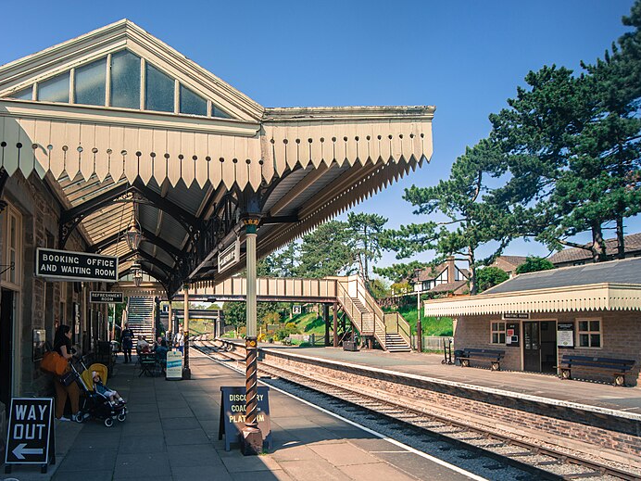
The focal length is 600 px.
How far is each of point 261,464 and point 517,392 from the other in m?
7.55

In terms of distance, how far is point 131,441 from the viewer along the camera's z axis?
844 cm

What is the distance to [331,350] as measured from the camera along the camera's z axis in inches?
1387

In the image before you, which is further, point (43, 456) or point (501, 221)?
point (501, 221)

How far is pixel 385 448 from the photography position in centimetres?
811

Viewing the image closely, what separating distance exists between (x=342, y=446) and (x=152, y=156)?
15.0ft

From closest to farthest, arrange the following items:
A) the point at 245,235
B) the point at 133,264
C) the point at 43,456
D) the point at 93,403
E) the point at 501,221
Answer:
the point at 43,456 < the point at 245,235 < the point at 93,403 < the point at 133,264 < the point at 501,221

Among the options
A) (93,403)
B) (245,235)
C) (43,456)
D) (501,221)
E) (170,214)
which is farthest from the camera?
(501,221)

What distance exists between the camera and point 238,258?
8.02m

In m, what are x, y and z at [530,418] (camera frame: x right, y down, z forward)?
(4.01, 3.40, 11.64)

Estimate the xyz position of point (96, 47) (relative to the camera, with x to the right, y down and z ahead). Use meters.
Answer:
(-2.56, -2.20, 6.82)

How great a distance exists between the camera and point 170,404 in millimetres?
12317

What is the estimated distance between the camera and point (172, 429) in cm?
938

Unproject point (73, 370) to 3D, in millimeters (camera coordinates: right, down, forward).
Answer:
(-3881, 2038, 9356)

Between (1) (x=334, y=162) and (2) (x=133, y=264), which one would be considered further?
(2) (x=133, y=264)

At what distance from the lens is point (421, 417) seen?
39.8 feet

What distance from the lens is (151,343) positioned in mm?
27187

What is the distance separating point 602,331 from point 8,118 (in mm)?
16214

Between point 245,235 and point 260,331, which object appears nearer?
point 245,235

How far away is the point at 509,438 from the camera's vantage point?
9.56 m

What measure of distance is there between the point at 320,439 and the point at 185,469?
234 centimetres

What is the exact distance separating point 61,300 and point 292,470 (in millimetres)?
8115

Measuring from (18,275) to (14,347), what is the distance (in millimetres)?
1097
